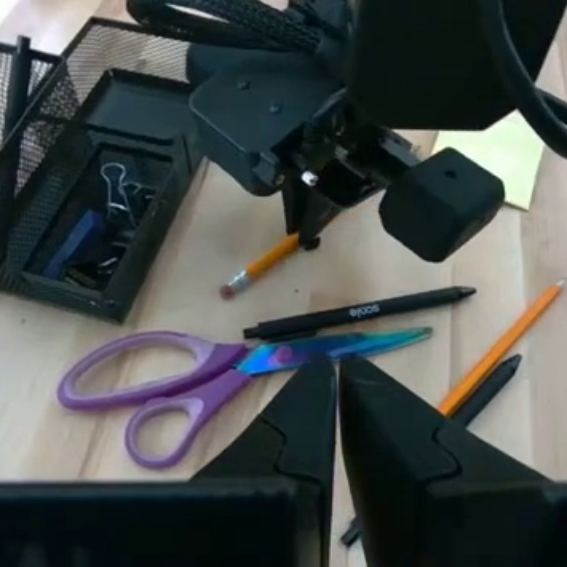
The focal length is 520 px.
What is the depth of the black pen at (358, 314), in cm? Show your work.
Real span ≈ 14.2 cm
Endpoints: (245, 336), (473, 293)
Apparent span = √((473 − 245)² + (336 − 293)²) = 232 px
Distance from the camera = focal length × real span ÷ apparent span = 520 × 14.2 ÷ 232 = 31.8 cm
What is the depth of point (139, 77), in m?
0.41
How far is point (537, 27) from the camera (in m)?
0.14
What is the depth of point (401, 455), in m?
0.06
